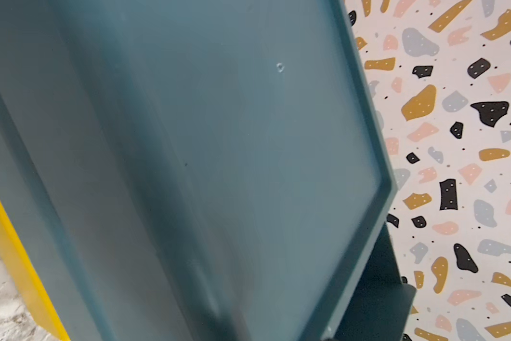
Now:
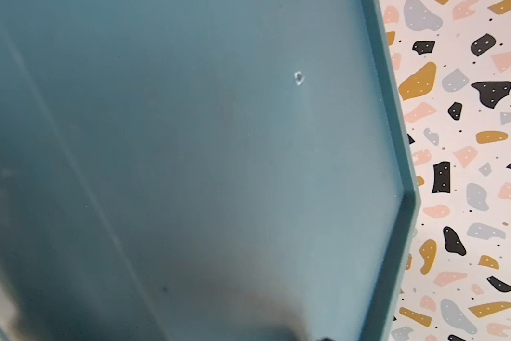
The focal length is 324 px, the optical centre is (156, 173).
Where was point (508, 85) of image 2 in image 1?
[506, 104]
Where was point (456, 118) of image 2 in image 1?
[459, 137]
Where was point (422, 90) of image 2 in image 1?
[423, 111]
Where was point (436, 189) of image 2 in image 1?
[444, 206]
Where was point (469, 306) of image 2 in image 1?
[485, 326]
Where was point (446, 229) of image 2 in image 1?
[457, 246]
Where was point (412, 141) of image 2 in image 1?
[416, 159]
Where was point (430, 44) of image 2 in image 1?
[429, 68]
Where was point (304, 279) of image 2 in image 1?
[276, 193]
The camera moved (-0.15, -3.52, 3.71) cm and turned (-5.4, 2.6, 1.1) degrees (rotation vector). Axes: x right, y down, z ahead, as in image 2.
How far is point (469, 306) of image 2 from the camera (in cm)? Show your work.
Same point in image 1: (485, 326)
Lens distortion: small, but non-square pixels can throw off triangulation
Estimated depth ≈ 55.6 cm
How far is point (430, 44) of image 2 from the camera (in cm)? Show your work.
Same point in image 1: (429, 68)
Lens distortion: small, but non-square pixels can throw off triangulation
Estimated depth ≈ 52.2 cm
